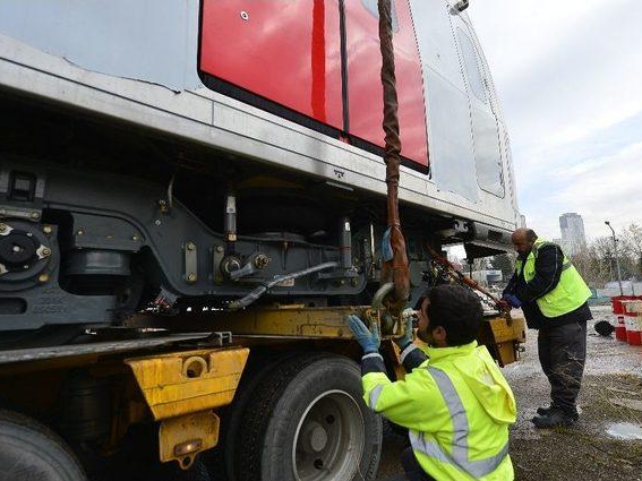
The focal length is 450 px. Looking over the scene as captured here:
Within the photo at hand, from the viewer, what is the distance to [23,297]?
6.39 feet

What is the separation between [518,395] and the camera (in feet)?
18.6

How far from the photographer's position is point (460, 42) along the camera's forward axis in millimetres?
4743

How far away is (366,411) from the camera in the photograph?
2.82 meters

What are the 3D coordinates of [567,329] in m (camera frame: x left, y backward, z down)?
(-2.41, -4.38, 0.87)

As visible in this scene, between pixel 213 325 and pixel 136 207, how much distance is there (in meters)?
1.30

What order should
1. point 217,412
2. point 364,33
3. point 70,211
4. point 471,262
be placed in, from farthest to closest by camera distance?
point 471,262
point 364,33
point 217,412
point 70,211

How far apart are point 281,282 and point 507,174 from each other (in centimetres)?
348

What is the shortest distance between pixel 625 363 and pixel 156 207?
326 inches

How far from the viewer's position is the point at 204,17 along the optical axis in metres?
2.20

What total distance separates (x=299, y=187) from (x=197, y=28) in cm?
113

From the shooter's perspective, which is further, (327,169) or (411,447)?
(327,169)

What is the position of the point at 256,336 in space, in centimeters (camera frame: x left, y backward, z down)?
(36, -258, 54)

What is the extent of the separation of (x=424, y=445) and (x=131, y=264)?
1.76m

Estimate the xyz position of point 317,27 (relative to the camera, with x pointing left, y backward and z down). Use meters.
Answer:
(0.02, -2.82, -1.32)

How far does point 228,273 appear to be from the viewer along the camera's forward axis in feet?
8.72

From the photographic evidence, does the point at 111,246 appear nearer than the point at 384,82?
Yes

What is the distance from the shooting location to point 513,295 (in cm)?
466

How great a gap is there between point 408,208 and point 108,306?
243 centimetres

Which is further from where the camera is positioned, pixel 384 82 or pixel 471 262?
pixel 471 262

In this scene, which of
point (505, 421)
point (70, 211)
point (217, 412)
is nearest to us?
point (505, 421)

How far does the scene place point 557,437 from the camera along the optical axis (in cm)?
399

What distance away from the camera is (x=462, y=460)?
5.73ft
